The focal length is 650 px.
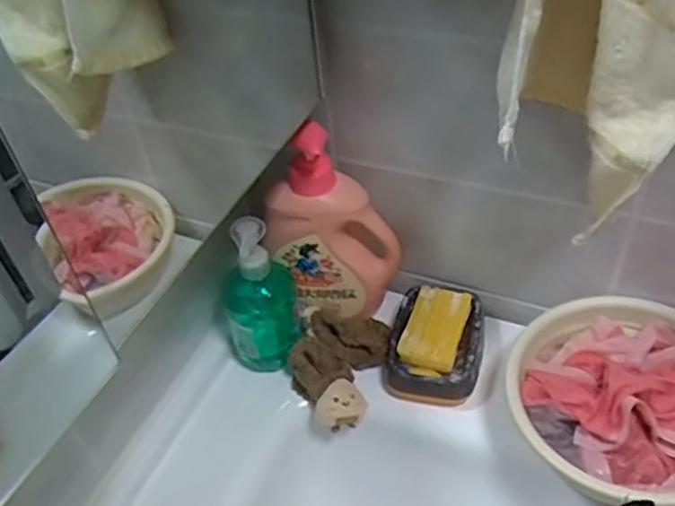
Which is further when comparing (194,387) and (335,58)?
(194,387)

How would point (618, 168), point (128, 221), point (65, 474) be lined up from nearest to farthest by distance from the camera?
point (618, 168) → point (65, 474) → point (128, 221)

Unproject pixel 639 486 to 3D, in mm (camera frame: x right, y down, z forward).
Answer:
(242, 188, 524)

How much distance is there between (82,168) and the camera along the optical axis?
863 mm

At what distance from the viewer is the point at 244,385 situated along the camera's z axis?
692 millimetres

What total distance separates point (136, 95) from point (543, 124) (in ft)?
1.449

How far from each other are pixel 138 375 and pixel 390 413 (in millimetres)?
258

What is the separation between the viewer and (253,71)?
2.140 ft

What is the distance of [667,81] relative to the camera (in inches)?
15.69

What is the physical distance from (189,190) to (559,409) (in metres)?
0.492

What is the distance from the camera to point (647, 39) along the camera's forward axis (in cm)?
39.2

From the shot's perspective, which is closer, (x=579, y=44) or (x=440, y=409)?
(x=579, y=44)

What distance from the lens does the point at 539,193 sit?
603 mm

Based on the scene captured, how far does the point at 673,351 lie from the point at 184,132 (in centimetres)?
55.3

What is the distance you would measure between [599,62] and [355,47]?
0.743 ft

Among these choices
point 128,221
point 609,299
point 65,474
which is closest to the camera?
point 65,474

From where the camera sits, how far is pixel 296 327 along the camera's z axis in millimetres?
697

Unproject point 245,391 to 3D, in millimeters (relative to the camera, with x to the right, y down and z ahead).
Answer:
(-97, 146, 690)

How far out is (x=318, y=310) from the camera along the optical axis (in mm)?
712

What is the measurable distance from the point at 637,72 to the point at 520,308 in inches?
14.40

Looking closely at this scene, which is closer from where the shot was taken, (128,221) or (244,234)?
(244,234)

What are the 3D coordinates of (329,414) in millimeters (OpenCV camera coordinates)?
(-8, 162, 652)

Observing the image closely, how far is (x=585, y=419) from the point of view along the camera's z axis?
1.854 feet
